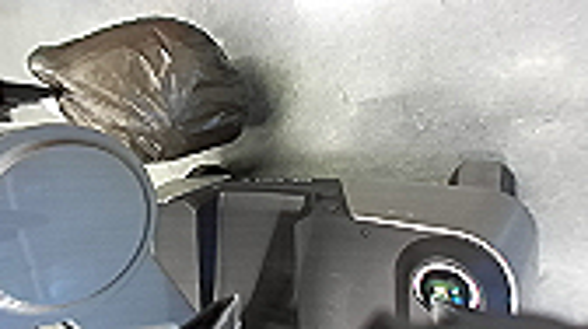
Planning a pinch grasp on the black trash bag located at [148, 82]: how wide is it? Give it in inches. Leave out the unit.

11.6

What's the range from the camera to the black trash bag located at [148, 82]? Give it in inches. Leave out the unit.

19.8

